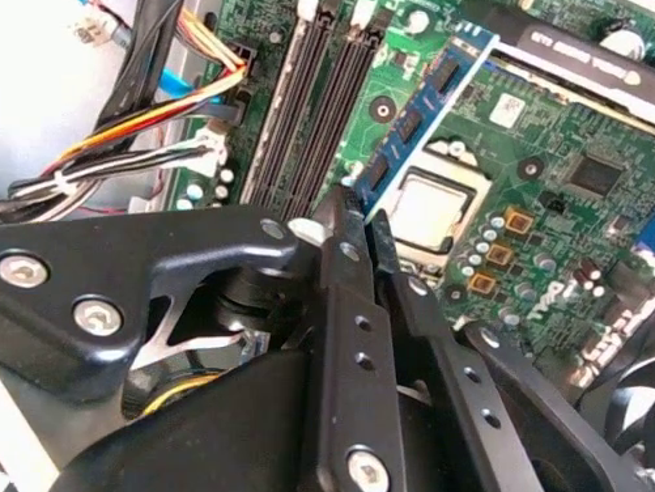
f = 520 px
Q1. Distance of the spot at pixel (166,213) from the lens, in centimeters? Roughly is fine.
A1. around 10cm

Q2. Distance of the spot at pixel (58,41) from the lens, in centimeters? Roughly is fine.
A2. around 24cm

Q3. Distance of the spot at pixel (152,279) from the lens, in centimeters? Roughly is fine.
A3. around 9cm

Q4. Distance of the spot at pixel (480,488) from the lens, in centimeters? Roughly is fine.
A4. around 7cm

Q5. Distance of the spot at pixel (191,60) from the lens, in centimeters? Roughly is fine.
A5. around 24cm

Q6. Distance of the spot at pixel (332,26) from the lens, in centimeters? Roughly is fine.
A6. around 21cm

